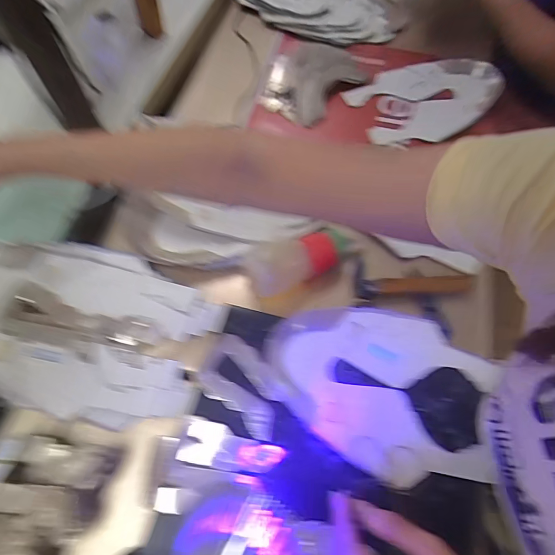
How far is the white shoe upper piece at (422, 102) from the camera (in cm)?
66.1
